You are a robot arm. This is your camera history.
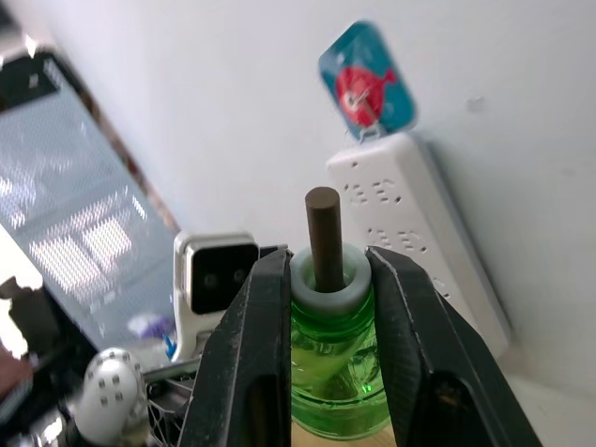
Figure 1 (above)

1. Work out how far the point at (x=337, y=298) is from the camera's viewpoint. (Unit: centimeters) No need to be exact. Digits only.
9
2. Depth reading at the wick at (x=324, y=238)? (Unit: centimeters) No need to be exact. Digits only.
8
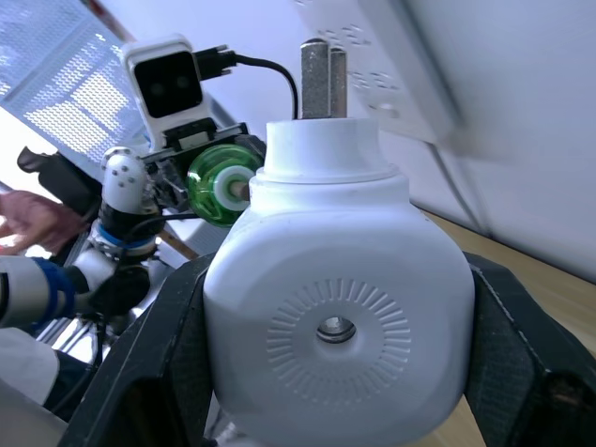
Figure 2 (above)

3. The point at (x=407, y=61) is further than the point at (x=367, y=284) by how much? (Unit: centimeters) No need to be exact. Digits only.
18
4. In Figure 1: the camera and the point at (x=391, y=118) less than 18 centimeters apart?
nope
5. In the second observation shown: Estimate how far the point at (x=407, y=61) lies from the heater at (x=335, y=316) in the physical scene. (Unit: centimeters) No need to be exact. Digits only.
24
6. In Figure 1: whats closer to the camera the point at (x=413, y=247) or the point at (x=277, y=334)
point at (x=277, y=334)
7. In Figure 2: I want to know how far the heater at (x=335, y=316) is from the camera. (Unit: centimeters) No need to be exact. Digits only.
8
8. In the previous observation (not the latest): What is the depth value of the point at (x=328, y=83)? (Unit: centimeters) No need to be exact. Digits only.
28
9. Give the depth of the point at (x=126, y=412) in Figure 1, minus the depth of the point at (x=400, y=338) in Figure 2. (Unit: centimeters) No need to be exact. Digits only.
19
